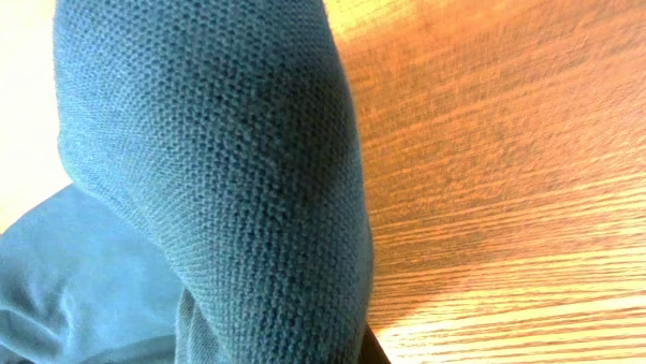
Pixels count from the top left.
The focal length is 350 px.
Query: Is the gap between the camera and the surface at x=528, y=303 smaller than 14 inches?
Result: yes
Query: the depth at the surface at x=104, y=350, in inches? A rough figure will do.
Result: 11 inches
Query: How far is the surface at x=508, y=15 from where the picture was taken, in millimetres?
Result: 139 millimetres
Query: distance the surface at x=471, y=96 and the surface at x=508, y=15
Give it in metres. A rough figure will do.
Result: 0.03 metres
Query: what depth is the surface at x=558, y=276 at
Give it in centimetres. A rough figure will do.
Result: 15 centimetres
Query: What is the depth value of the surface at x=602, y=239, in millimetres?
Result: 137 millimetres
